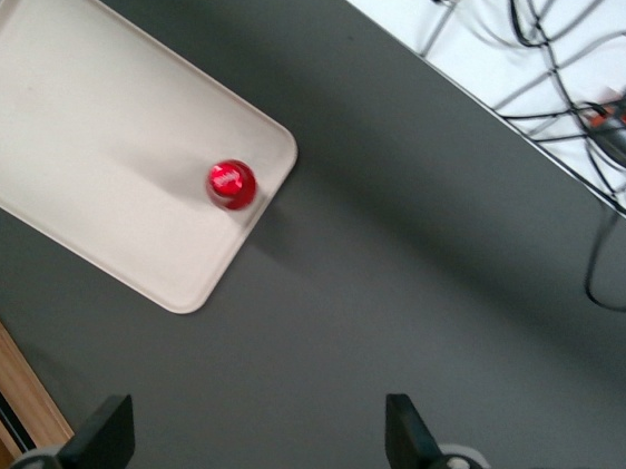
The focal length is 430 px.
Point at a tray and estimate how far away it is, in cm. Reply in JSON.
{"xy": [77, 134], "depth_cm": 51.4}
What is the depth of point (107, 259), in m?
0.531
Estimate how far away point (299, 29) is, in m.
0.528
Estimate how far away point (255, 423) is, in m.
0.570
